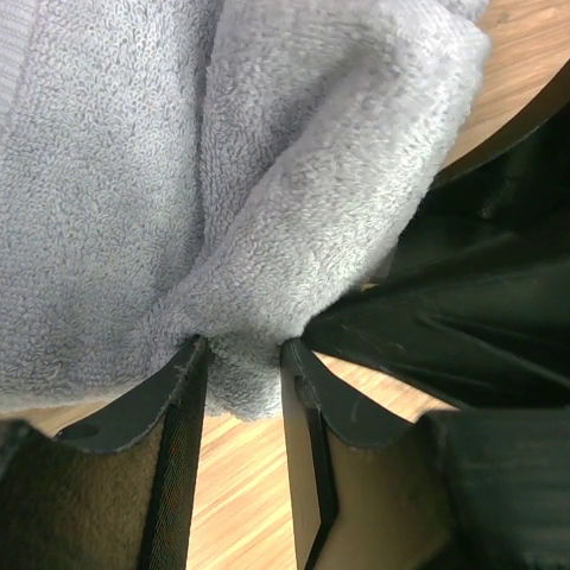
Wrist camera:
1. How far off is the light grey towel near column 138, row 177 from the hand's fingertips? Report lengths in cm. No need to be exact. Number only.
6
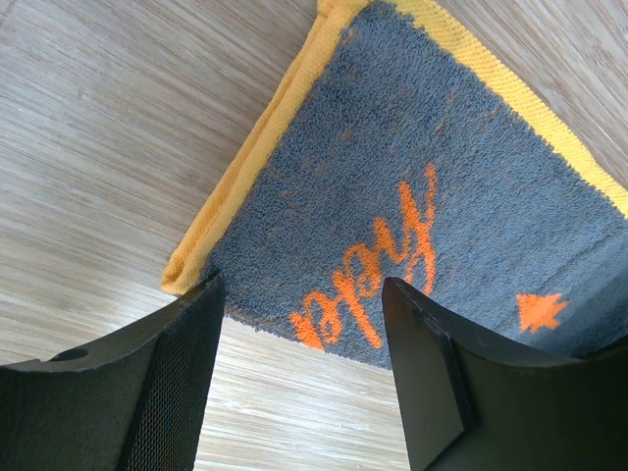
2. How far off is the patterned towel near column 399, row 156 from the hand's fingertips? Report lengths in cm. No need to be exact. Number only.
6
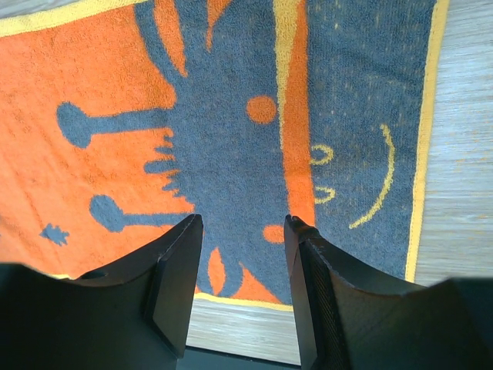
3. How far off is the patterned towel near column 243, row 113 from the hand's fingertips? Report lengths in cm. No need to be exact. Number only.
8
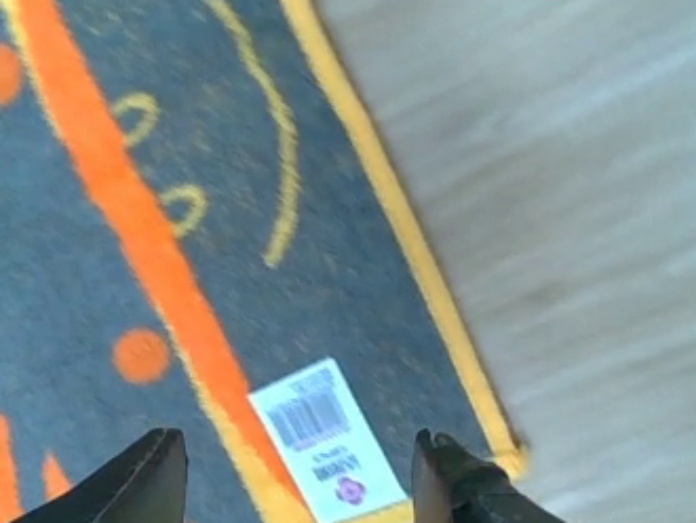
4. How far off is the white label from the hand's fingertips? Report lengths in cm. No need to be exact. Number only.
10
